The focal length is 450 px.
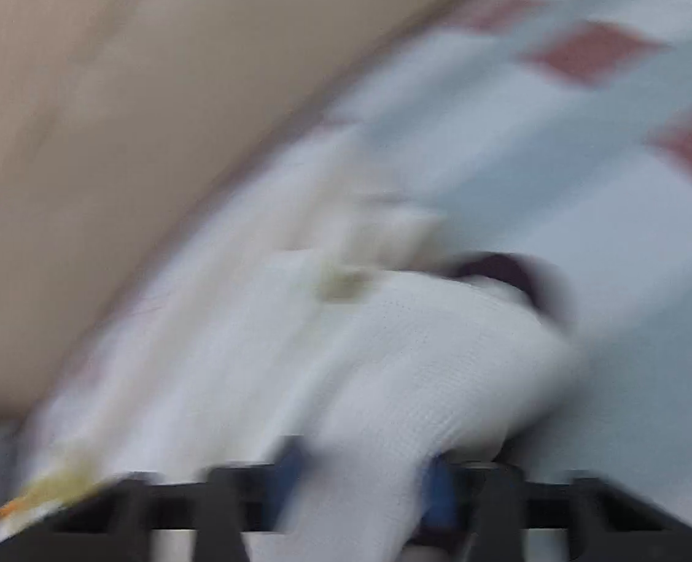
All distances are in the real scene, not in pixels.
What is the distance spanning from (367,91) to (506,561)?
0.48 m

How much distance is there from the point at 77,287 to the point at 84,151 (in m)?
0.19

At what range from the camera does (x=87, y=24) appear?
0.35 meters

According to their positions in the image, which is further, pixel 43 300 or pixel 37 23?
pixel 43 300

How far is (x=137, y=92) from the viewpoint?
1.335 feet

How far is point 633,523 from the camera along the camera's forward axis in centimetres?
6.4

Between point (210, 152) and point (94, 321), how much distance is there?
287mm

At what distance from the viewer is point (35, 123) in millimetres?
386

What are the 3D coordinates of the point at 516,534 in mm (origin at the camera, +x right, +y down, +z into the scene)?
(28, 41, 62)

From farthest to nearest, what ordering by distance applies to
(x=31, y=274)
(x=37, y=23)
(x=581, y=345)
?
(x=31, y=274)
(x=37, y=23)
(x=581, y=345)

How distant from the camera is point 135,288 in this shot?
544mm

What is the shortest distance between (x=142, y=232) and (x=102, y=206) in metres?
0.06

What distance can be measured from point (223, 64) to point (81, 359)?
0.42m

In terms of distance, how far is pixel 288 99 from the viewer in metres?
0.45

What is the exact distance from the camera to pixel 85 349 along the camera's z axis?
555mm

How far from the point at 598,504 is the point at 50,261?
0.59m

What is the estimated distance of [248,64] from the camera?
16.55 inches

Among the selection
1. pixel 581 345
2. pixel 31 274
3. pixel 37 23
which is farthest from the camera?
pixel 31 274

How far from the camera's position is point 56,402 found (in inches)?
20.78

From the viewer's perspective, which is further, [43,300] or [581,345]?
[43,300]

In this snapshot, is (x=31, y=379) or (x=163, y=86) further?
(x=31, y=379)

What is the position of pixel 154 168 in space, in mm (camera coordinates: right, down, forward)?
(-209, -129, 461)

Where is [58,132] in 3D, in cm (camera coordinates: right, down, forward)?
(-30.7, -17.1, 40.2)
